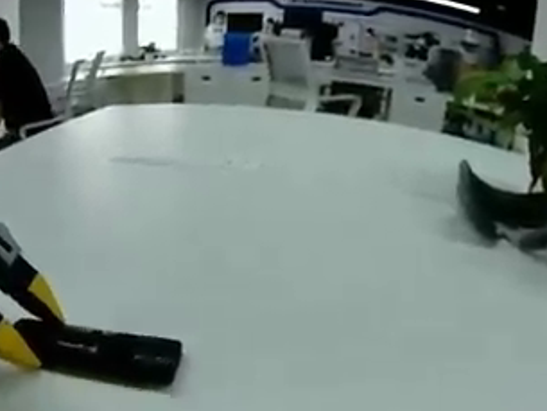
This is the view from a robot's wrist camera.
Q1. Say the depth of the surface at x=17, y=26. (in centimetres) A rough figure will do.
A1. 287 cm from the camera.

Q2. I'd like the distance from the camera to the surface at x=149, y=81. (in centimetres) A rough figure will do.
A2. About 332 cm from the camera.

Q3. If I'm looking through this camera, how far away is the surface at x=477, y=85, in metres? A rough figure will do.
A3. Around 0.52 m.

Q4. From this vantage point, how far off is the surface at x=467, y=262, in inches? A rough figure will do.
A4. Roughly 15 in.

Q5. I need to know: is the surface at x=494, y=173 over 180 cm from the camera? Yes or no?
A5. no

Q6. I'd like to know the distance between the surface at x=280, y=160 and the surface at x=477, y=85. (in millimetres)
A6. Roughly 359 mm.

